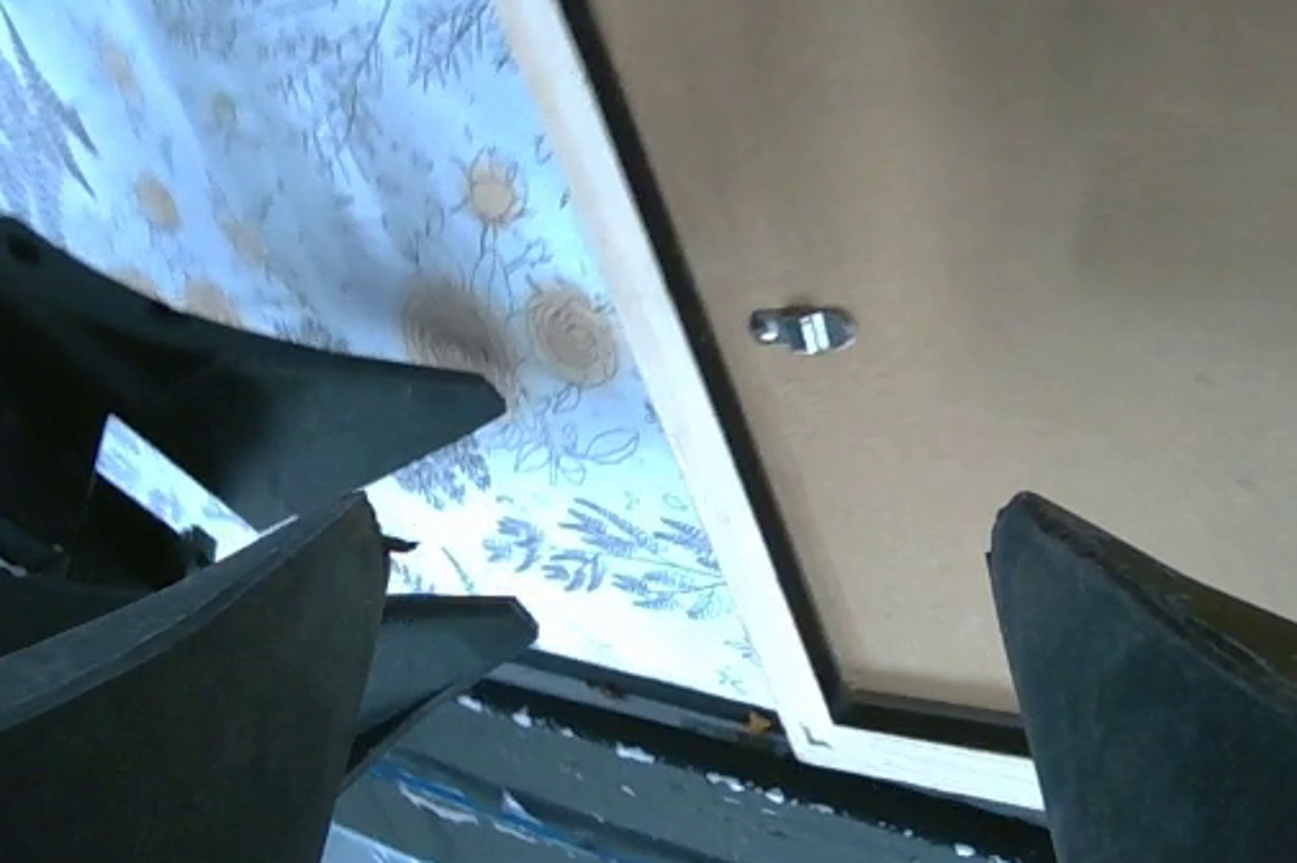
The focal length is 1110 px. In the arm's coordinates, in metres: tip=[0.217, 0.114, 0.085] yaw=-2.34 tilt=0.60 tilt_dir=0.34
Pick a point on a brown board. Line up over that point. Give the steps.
Brown board: at (1198, 68)
Going straight down, the gripper lands at: (909, 264)
Offset right in the image ≈ 0.040 m
Offset up in the image ≈ 0.045 m
Image right, in the arm's axes = (cos(yaw), sin(yaw)) = (cos(-2.34), sin(-2.34)) = (-0.696, -0.718)
Image up, in the arm's axes = (-sin(yaw), cos(yaw)) = (0.718, -0.696)
Move = offset right * image right + offset up * image up = 0.040 * (-0.696, -0.718) + 0.045 * (0.718, -0.696) = (0.004, -0.060) m
New position = tip + move = (0.217, 0.114) + (0.004, -0.060) = (0.221, 0.054) m
Distance to move = sqrt(0.004^2 + (-0.060)^2) = 0.060 m
Already lined up (within 0.02 m)? 0.060 >= 0.02, so no
